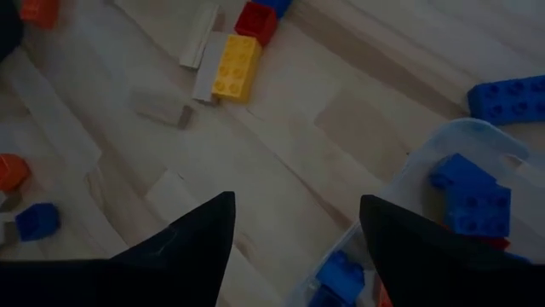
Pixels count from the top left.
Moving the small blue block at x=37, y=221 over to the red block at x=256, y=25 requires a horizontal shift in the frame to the right.
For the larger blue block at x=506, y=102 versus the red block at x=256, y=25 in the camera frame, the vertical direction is down.
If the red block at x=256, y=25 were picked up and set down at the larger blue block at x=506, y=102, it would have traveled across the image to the right.
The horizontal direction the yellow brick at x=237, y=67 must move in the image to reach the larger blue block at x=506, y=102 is right.
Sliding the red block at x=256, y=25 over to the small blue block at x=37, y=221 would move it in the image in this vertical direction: down.
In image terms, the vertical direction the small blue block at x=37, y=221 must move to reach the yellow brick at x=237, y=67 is up.
